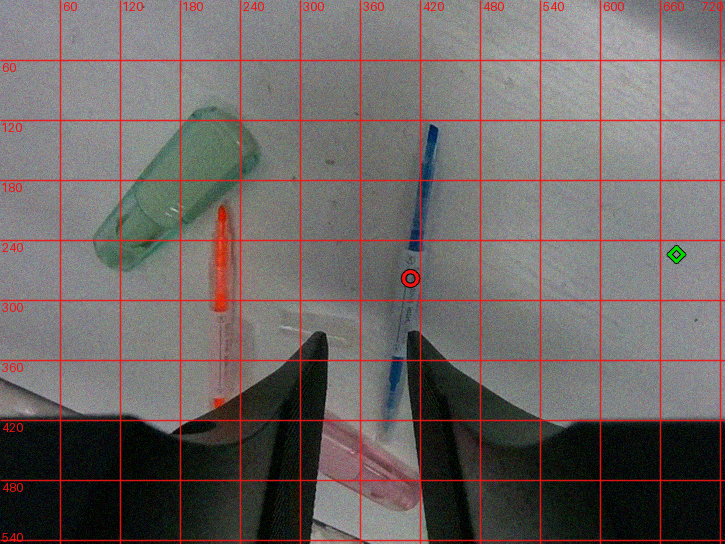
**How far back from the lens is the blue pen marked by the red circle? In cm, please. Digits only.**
18.1

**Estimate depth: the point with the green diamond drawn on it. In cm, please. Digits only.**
16.4

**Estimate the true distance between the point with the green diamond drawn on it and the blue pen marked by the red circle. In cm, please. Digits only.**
10.0

